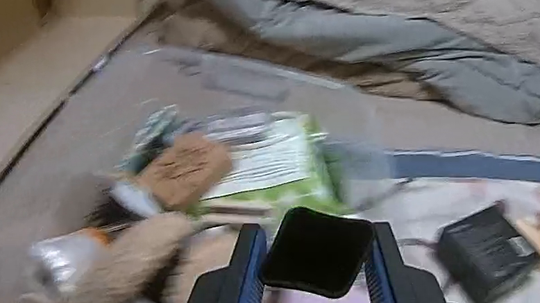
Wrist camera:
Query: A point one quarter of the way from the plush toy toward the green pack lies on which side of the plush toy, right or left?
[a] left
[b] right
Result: [b]
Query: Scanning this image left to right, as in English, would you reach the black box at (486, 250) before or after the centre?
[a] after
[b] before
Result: [a]
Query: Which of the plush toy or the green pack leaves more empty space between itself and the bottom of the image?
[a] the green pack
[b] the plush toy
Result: [a]
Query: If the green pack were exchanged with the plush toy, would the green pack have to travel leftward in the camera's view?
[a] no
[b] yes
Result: [b]
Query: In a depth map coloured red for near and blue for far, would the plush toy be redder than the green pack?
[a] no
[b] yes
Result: [b]
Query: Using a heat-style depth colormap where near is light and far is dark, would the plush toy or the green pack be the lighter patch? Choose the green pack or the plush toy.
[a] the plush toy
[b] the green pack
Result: [a]
